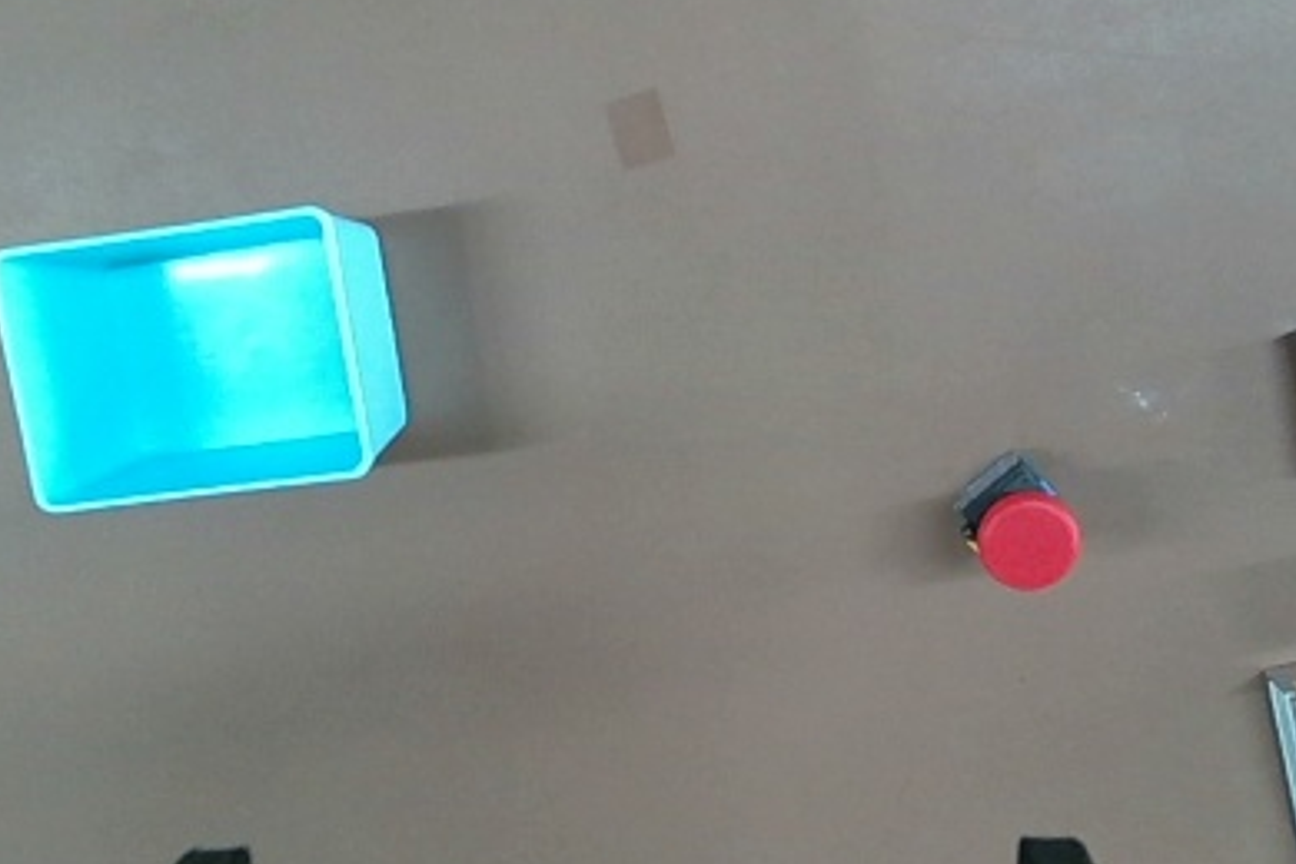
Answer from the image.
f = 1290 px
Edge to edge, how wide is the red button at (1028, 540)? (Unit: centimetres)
3.8 cm.
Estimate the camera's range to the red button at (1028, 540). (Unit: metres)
0.493 m.
